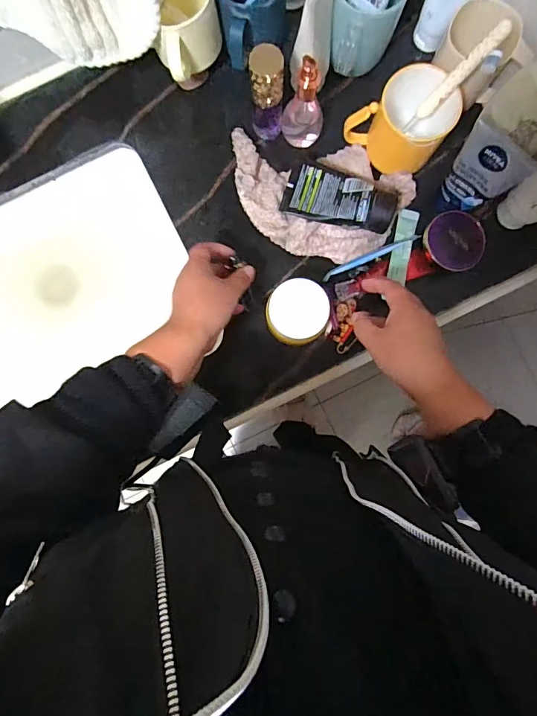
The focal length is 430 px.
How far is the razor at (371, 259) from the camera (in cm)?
52.5
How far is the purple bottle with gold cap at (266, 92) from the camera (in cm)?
48.9
